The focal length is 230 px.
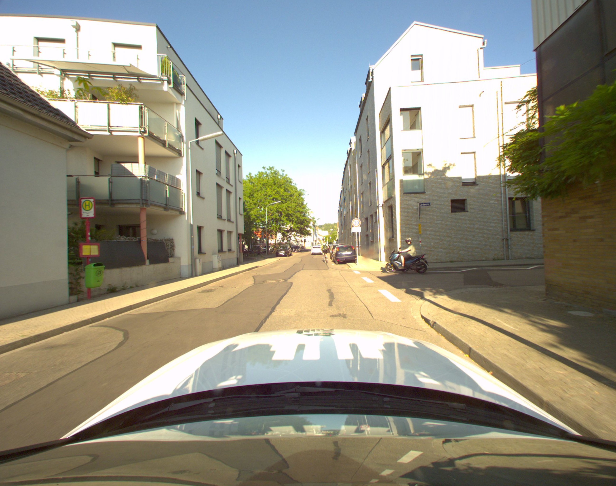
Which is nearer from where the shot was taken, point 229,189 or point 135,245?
point 135,245

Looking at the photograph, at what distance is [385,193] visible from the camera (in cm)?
1710

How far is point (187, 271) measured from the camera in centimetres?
1174

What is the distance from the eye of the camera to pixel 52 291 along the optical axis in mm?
6069

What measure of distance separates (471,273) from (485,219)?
6363 millimetres

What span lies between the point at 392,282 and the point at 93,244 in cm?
988

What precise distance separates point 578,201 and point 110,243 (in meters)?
12.8

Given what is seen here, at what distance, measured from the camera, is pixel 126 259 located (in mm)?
8673

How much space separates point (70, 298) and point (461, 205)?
59.6 feet

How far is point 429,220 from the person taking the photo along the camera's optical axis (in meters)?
14.1

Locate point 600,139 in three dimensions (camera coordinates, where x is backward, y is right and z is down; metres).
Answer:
(-2.82, 3.53, -1.24)

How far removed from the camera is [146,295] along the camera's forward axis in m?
6.81

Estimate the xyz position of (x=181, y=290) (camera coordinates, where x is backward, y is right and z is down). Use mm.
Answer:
(-8486, -4816, 1759)

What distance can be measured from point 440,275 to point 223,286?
883cm

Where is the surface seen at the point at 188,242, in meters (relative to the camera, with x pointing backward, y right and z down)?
(-11.89, -6.40, 0.04)

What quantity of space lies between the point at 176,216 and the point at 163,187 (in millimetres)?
1756

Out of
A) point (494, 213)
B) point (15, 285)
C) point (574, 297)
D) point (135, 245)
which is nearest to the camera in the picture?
point (574, 297)

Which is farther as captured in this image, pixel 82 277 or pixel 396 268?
pixel 396 268

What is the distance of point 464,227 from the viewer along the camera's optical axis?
45.8 feet

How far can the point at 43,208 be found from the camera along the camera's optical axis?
5933 millimetres

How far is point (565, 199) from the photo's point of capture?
179 inches

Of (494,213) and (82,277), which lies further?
(494,213)

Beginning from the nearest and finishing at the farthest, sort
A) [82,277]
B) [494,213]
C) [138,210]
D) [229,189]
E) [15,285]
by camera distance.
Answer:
[15,285], [82,277], [138,210], [494,213], [229,189]
